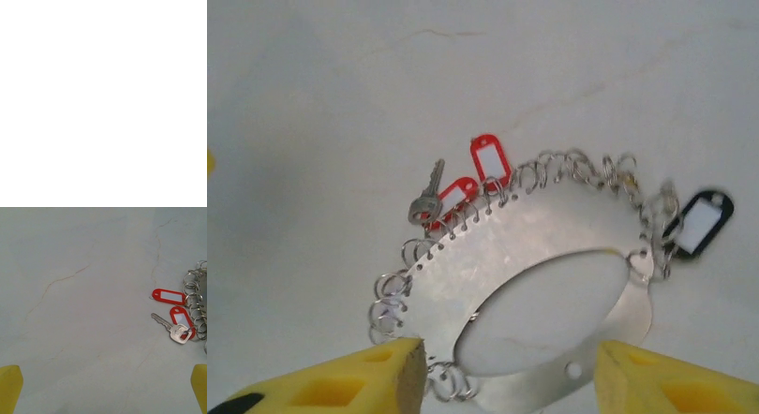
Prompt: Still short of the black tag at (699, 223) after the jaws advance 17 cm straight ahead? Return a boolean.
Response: false

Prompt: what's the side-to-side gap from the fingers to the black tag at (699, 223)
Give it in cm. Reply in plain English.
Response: The lateral shift required before the jaws line up with the black tag at (699, 223) is 10.7 cm to the right.

